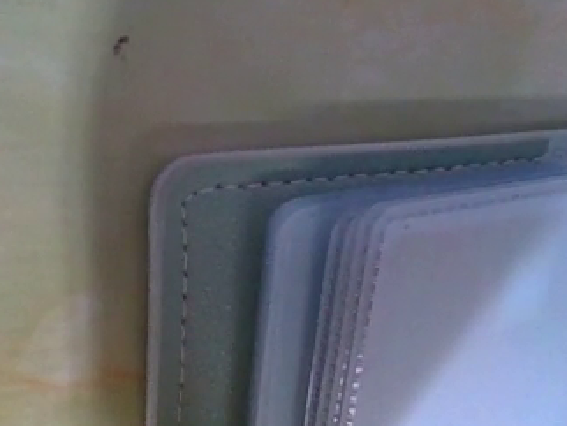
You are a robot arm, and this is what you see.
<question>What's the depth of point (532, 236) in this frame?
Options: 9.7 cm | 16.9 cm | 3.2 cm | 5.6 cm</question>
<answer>9.7 cm</answer>
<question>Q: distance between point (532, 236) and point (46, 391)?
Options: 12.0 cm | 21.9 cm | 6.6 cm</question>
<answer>6.6 cm</answer>
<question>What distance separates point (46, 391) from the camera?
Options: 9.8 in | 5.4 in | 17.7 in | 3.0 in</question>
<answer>3.0 in</answer>
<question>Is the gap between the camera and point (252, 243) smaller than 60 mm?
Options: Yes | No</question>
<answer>No</answer>
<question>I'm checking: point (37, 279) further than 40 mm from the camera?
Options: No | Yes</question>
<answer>Yes</answer>
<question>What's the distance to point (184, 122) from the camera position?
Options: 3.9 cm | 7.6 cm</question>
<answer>7.6 cm</answer>
